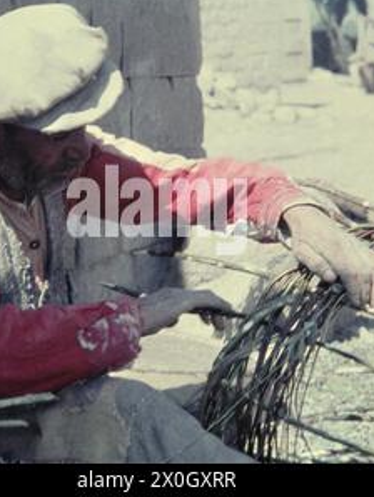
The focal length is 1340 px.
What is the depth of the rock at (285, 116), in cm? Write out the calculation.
Edges: (274, 113), (299, 117)
Real span ≈ 36.7 cm
Span in pixels = sqrt((299 - 274)^2 + (117 - 113)^2) = 25 px
Distance from the camera = focal length * real span / span in pixels = 1340 * 36.7 / 25 = 1967.1 cm
